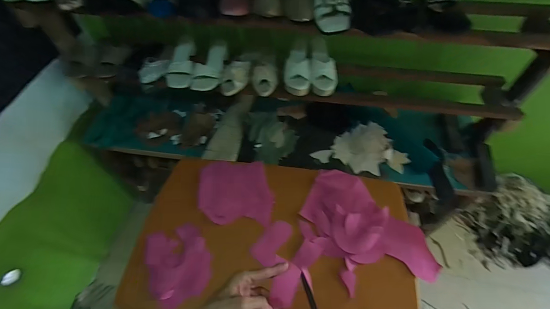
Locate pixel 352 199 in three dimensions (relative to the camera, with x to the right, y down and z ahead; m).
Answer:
(0.233, 0.136, 0.825)

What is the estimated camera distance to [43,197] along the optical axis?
1.043 meters

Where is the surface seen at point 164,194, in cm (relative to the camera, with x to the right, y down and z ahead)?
(-34.2, 12.4, 85.1)

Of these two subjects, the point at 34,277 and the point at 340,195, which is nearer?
the point at 340,195

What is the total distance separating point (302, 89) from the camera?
0.864m

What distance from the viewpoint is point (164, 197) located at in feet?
2.775

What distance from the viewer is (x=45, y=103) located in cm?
100.4

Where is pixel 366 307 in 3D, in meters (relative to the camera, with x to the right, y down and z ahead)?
(0.218, 0.365, 0.653)

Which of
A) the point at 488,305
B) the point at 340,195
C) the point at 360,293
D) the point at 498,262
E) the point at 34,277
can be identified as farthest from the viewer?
the point at 498,262

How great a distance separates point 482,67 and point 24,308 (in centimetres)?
191.8

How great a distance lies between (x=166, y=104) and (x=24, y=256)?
0.767 meters

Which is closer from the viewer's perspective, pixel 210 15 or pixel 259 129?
pixel 210 15

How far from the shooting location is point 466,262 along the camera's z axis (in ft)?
4.611

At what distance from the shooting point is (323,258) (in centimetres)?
73.2

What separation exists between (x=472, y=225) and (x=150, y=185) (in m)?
1.774

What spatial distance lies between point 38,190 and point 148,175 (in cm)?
52.2

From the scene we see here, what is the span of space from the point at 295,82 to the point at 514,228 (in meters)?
1.442

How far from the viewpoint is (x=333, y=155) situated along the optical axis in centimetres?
103.1

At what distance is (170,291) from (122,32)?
0.975 meters

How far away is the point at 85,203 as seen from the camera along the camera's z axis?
124.9 centimetres

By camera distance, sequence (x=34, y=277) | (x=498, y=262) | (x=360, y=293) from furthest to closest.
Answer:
(x=498, y=262), (x=34, y=277), (x=360, y=293)

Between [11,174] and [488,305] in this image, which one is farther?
[488,305]

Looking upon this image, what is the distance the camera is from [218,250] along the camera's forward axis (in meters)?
0.868
